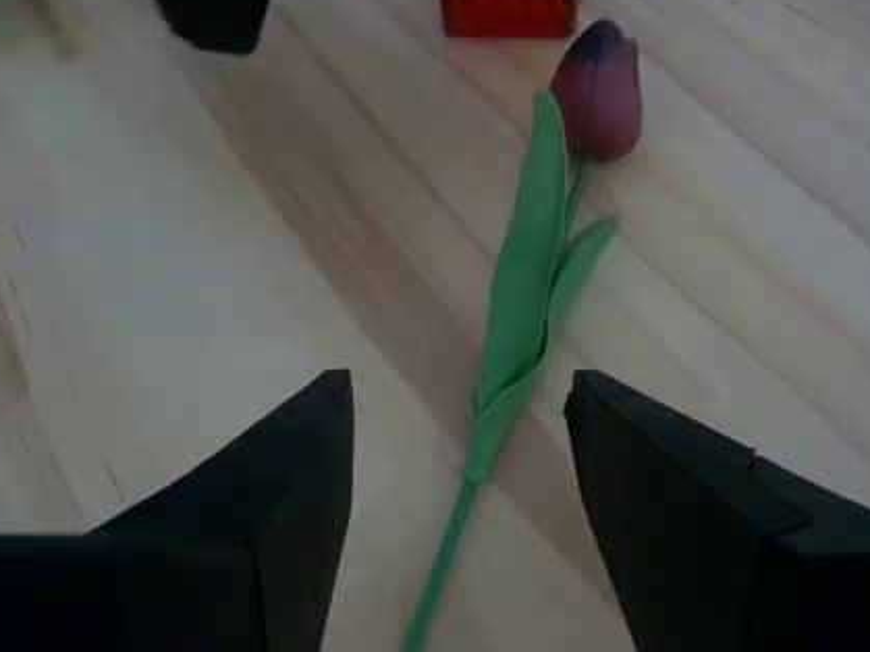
The dark maroon tulip measures 0.029 m across.
The length of the dark maroon tulip is about 0.045 m.
